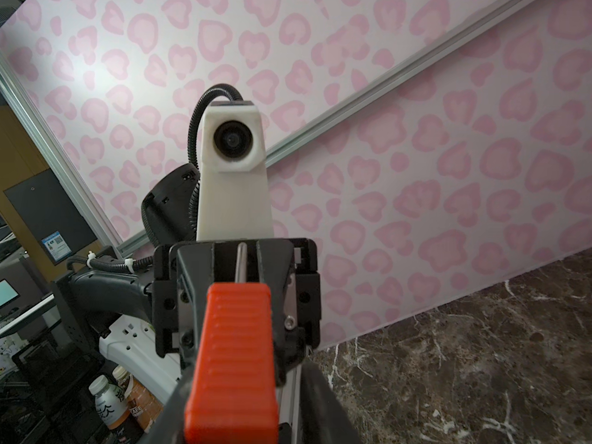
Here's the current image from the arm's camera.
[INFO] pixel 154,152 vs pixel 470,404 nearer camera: pixel 470,404
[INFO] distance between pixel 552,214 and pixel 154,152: 79cm
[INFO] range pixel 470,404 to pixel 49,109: 93cm
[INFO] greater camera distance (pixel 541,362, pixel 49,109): pixel 49,109
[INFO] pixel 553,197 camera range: 63cm
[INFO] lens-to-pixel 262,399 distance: 7cm
